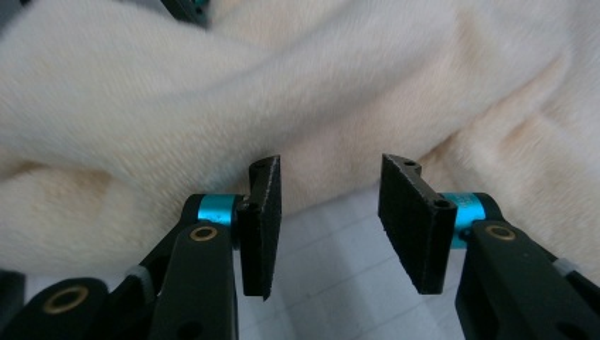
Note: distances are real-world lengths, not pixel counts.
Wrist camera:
The vector from the spot at pixel <43, 201> to the spot at pixel <337, 310> has a length of 109 millimeters.
The distance from the spot at pixel <94, 245> to the spot at pixel <593, 143> is 209 millimeters.
Looking through the camera, the spot at pixel <94, 245> is about 100 millimeters away.
In this image, the depth of the spot at pixel <430, 288> is roughly 73 millimeters.
As for the spot at pixel <43, 201> and the spot at pixel <593, 143>, the farther away is the spot at pixel <593, 143>.
